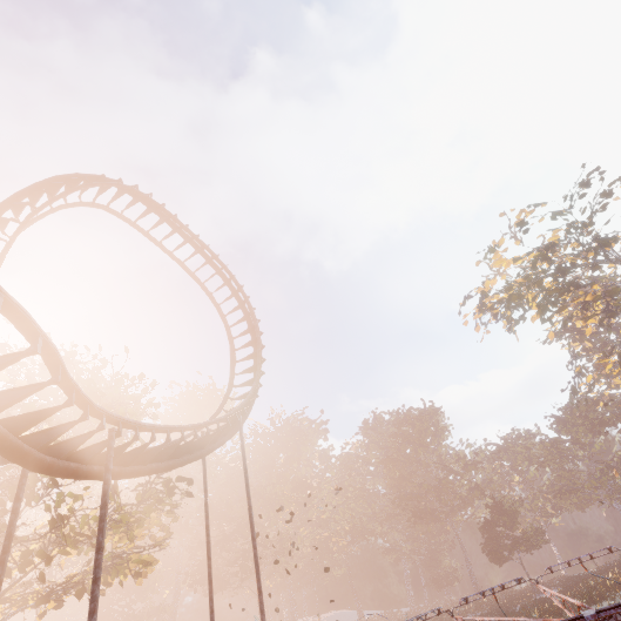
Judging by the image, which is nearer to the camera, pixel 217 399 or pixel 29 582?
pixel 29 582

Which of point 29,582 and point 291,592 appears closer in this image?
point 29,582

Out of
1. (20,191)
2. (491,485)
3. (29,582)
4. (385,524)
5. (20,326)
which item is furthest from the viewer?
(385,524)

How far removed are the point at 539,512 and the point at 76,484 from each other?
213ft

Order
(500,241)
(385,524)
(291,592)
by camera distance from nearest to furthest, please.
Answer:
(500,241) < (291,592) < (385,524)

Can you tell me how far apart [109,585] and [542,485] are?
66.6 meters

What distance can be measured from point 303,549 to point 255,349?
76777 millimetres

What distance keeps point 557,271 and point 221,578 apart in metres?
54.1

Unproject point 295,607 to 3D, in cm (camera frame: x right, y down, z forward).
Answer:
(-218, 4611, 6068)

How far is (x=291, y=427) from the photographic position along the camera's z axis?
7237 centimetres

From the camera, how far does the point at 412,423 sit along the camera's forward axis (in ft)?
209

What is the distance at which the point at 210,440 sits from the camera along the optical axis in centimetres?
1538

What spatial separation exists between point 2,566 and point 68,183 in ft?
44.7

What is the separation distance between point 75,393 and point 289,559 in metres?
65.4

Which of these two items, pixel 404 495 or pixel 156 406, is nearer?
pixel 156 406

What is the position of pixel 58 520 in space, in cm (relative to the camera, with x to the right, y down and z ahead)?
(-1139, 949, 1800)

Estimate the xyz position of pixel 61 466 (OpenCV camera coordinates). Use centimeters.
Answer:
(-555, 348, 884)

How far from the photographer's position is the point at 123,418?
1017 cm

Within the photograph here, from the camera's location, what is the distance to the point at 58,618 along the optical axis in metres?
67.7

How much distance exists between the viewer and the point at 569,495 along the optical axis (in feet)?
182

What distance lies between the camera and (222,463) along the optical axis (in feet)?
208

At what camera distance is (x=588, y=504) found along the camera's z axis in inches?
2155

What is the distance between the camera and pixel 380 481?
264 feet
